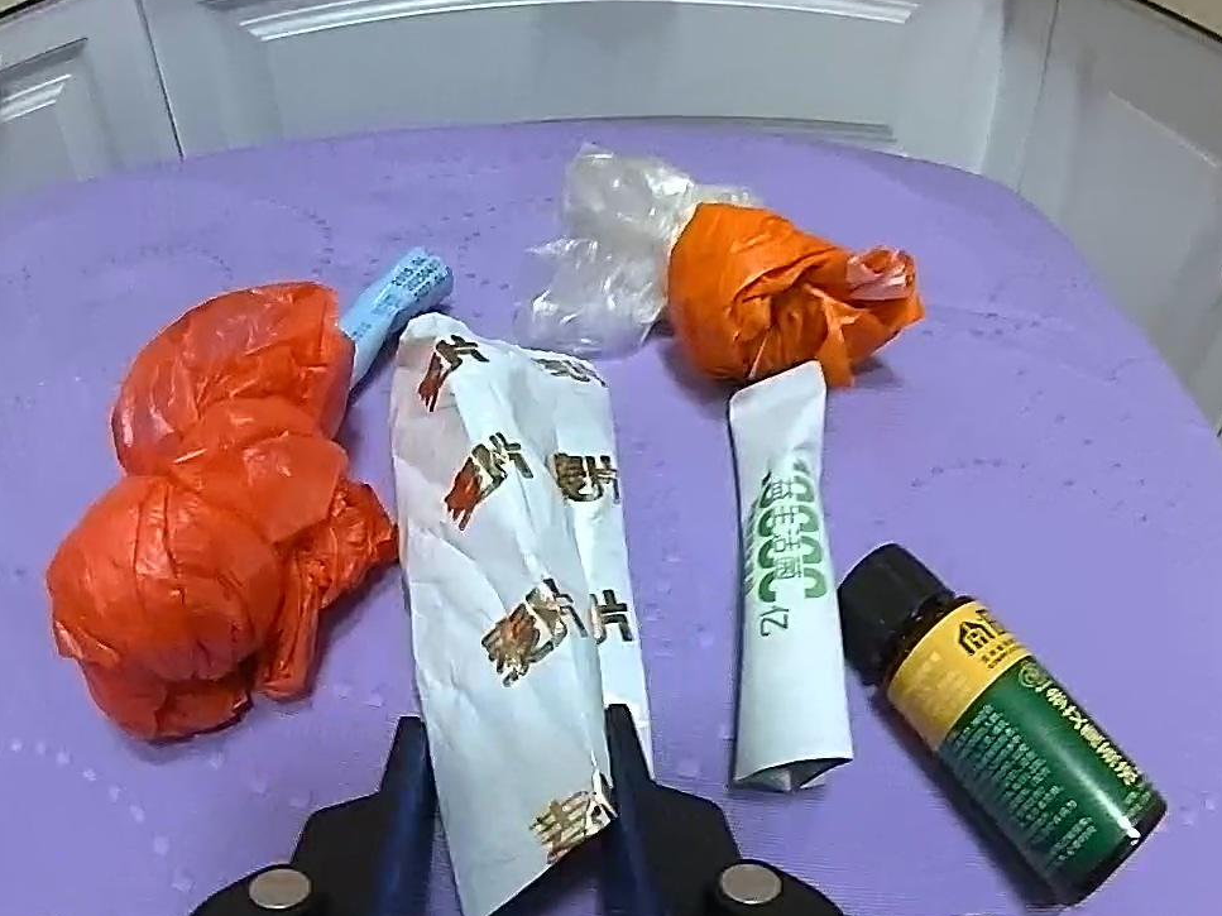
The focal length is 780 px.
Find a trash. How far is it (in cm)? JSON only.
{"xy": [525, 619], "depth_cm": 11.2}
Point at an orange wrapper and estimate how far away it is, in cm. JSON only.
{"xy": [763, 301], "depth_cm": 15.6}
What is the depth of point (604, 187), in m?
0.18
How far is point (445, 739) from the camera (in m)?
0.12
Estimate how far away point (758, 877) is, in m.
0.08
